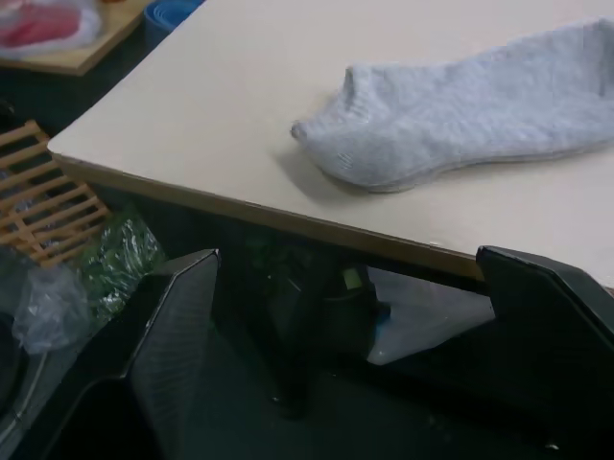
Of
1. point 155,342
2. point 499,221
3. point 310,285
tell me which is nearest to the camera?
point 155,342

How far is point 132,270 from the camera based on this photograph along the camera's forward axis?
0.880 metres

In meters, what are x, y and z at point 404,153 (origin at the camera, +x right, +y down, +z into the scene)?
(0.050, -0.038, 0.191)

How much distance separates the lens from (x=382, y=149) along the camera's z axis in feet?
0.594

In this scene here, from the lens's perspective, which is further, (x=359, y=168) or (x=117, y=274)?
(x=117, y=274)

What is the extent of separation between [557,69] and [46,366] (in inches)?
42.97

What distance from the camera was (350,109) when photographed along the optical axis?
0.224 m

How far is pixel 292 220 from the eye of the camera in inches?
7.95

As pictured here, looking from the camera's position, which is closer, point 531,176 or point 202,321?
point 202,321

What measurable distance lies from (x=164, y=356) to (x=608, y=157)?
0.752ft

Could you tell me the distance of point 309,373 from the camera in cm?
81.2

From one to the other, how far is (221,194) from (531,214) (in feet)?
0.506

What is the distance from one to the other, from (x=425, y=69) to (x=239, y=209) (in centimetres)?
14.4

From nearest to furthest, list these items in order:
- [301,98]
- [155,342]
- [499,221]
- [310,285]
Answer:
[155,342] < [499,221] < [301,98] < [310,285]

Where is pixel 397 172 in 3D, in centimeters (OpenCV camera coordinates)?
(4.5, -2.8, 18.6)

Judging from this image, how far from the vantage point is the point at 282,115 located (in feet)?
0.788

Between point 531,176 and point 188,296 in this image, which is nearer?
point 188,296

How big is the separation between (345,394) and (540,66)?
2.511ft

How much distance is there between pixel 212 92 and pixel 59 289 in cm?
85.5

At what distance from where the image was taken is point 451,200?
18.2cm

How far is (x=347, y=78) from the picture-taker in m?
0.237

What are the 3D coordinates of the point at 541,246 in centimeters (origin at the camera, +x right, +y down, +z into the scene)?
(10.6, 0.8, 16.7)

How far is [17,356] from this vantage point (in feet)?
2.864
